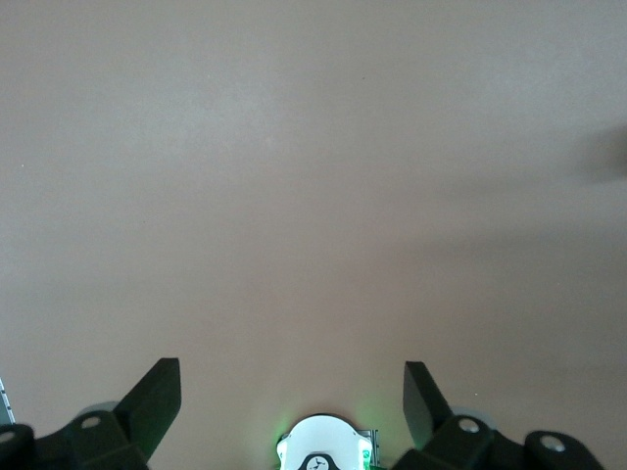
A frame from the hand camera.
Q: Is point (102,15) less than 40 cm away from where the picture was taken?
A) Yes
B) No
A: B
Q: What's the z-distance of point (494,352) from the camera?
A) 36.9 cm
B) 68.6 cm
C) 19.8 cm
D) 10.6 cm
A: B
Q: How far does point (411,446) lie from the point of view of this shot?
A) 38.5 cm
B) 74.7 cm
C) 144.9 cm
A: B
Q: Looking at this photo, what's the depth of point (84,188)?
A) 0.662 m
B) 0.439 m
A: A
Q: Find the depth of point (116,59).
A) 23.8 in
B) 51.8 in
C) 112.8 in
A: A
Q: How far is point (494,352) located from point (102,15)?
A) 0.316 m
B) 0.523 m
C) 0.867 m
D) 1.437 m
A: C
